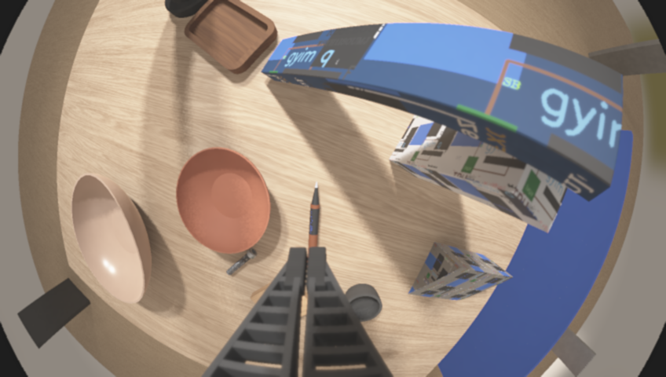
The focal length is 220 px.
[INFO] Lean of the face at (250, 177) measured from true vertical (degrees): 53
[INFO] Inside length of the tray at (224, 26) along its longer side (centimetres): 10
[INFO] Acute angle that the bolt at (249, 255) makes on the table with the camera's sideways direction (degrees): 40
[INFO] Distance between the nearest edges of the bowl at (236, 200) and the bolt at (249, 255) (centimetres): 2
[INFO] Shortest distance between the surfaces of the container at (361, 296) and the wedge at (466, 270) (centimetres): 4
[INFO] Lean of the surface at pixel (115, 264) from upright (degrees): 47
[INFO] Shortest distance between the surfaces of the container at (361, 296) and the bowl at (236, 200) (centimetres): 12
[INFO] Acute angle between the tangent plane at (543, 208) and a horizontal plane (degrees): 0
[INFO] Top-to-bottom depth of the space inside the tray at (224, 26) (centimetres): 1
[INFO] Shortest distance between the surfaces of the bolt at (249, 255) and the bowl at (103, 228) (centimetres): 11
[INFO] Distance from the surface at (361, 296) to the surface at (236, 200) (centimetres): 19
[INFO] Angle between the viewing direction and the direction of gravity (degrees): 11
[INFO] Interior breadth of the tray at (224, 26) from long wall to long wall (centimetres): 6
